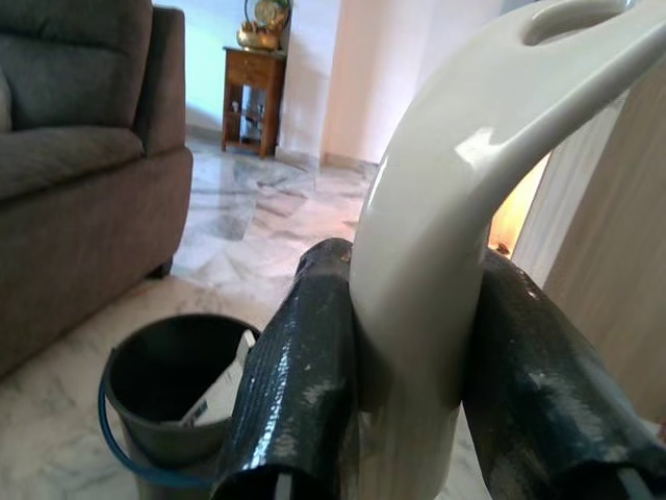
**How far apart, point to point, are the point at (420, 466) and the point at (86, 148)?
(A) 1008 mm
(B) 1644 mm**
A

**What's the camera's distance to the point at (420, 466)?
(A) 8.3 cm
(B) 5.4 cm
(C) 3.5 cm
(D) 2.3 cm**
A

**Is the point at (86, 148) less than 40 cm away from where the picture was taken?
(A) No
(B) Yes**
A

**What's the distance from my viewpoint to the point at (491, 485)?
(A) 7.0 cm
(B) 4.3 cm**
A

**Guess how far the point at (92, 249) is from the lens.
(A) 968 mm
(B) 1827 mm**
A

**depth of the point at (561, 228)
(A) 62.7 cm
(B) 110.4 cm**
B

